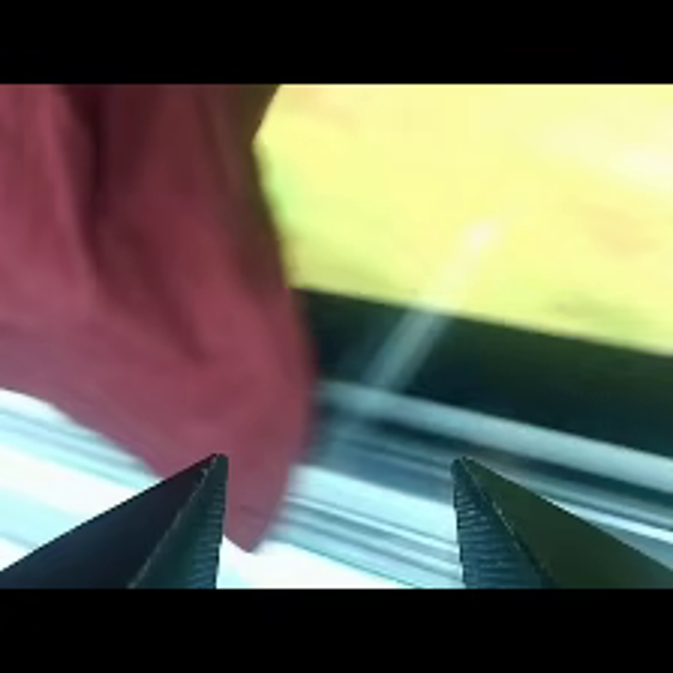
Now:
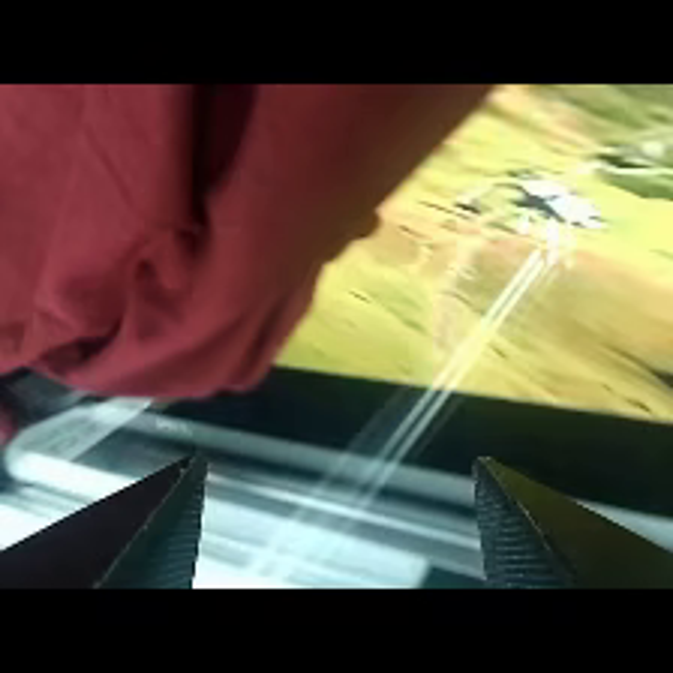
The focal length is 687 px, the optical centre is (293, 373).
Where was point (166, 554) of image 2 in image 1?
on the gripper
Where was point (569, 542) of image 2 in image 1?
on the gripper
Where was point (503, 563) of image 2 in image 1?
on the gripper
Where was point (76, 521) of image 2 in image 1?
on the gripper
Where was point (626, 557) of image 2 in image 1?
on the gripper
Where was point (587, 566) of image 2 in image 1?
on the gripper
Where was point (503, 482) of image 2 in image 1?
on the gripper
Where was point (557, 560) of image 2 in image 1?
on the gripper
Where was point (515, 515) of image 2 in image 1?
on the gripper
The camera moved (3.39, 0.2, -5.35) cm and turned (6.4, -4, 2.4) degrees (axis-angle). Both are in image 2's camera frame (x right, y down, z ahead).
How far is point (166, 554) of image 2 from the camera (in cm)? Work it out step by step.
Match in image 1: it moves with the camera, so can't triangulate
Estimated depth ≈ 14.2 cm
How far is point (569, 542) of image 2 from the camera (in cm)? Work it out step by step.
Match in image 1: it moves with the camera, so can't triangulate
Estimated depth ≈ 12.1 cm
